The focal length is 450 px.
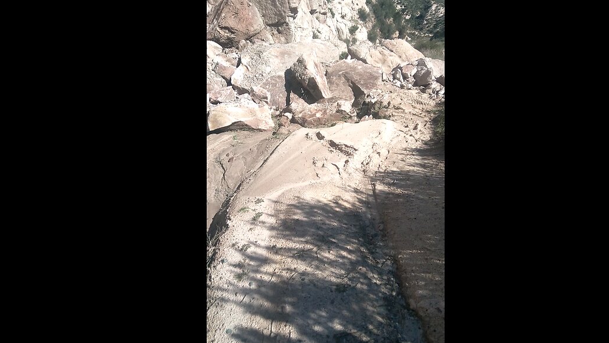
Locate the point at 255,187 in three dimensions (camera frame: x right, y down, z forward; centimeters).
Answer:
(-67, 22, 616)

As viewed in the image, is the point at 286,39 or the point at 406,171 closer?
the point at 406,171

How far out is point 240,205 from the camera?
5735mm

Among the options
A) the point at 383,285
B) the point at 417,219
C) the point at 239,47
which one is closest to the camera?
the point at 383,285

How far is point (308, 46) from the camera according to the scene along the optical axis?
1368cm

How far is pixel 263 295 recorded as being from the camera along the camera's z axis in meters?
4.15

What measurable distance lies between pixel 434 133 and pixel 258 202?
3.58 metres

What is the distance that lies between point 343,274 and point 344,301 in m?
0.37

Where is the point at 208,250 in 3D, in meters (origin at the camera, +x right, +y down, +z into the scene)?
(-1.06, 0.87, 5.00)

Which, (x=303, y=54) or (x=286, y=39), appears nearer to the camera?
(x=303, y=54)

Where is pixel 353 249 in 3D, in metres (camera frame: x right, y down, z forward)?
(0.51, 0.81, 4.63)

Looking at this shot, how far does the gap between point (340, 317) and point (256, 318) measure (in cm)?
74

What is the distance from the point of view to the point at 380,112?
351 inches

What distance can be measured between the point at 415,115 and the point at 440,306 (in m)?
5.61

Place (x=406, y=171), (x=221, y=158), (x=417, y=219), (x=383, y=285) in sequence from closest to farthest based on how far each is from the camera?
1. (x=383, y=285)
2. (x=417, y=219)
3. (x=406, y=171)
4. (x=221, y=158)

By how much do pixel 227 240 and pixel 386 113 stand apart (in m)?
4.94

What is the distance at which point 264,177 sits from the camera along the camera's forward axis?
637cm

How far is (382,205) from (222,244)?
77.2 inches

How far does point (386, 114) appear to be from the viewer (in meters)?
8.77

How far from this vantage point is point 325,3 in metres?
19.9

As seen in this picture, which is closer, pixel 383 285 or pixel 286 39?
pixel 383 285

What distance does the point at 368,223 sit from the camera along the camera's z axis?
5.16m

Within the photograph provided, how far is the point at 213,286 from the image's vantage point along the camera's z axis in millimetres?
4367
